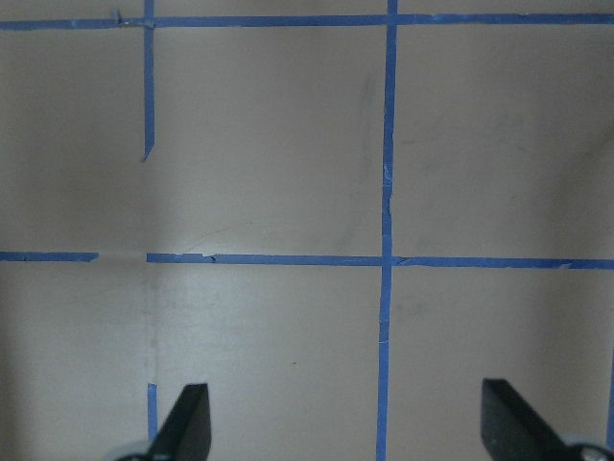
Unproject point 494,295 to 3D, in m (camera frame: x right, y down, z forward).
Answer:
(0.189, 0.066, 0.456)

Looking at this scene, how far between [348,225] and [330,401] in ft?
0.620

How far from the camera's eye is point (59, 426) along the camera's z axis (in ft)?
1.611

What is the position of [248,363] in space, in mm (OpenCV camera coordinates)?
(-64, 141, 474)

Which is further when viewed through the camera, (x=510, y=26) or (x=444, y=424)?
(x=444, y=424)

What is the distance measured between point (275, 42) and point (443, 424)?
429mm

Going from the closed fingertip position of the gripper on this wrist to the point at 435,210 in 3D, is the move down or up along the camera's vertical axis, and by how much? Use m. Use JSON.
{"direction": "up", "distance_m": 0.078}

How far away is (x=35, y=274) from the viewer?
0.476m

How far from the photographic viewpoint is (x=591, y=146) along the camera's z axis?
43.8 centimetres

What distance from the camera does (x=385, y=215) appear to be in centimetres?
45.4

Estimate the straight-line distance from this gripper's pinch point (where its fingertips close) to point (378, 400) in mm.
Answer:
340

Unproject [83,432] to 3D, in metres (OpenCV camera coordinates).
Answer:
(-0.248, 0.223, 0.490)

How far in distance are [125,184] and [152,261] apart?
8.4 cm

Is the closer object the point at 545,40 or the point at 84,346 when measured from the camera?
the point at 545,40

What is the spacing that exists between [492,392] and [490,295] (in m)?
0.345

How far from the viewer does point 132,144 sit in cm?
45.9

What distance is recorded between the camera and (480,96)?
43.9 cm

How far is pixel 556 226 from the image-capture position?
44.7cm

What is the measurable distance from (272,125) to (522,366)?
1.169ft

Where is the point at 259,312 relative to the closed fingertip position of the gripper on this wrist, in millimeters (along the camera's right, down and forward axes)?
(-64, 28, 309)

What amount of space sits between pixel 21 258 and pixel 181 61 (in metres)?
0.270

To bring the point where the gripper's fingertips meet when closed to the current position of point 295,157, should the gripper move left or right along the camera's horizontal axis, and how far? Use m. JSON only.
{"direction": "left", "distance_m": 0.025}

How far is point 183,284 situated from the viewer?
0.470 m

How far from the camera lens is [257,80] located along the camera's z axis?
0.448 meters
